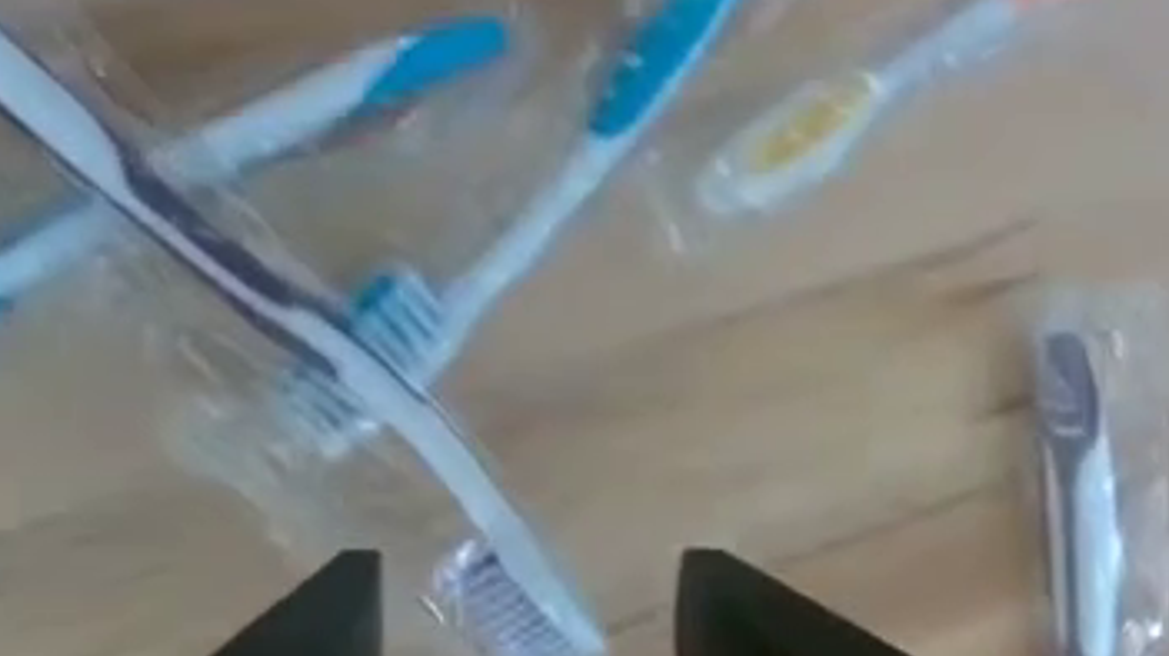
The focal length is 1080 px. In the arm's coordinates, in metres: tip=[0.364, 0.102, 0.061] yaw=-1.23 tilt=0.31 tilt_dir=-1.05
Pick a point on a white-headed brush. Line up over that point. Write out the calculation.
White-headed brush: pixel (251, 284)
Going straight down, the gripper lands at: (383, 391)
Offset right in the image: about -0.020 m
Offset up in the image: about 0.019 m
Image right, in the arm's axes = (cos(yaw), sin(yaw)) = (cos(-1.23), sin(-1.23)) = (0.334, -0.942)
Image up, in the arm's axes = (-sin(yaw), cos(yaw)) = (0.942, 0.334)
Move = offset right * image right + offset up * image up = -0.020 * (0.334, -0.942) + 0.019 * (0.942, 0.334) = (0.011, 0.025) m
Goal = tip + move = (0.364, 0.102) + (0.011, 0.025) = (0.375, 0.127) m
Distance to move = sqrt(0.011^2 + 0.025^2) = 0.027 m
Lined up before the move (within 0.02 m)? 0.027 >= 0.02, so no
